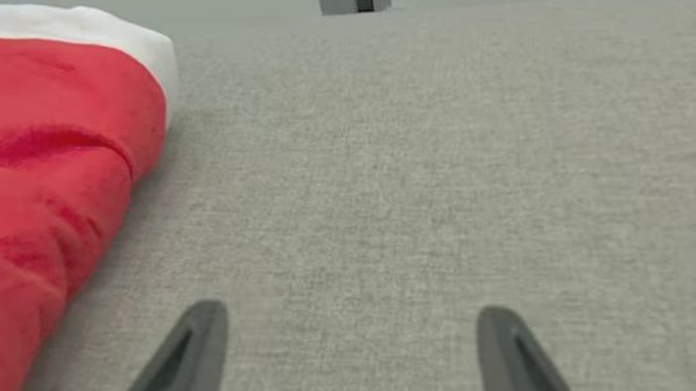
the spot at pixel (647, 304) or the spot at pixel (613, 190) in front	spot at pixel (647, 304)
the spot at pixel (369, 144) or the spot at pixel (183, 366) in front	spot at pixel (183, 366)
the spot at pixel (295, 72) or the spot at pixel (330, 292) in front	spot at pixel (330, 292)
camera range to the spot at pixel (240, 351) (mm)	159
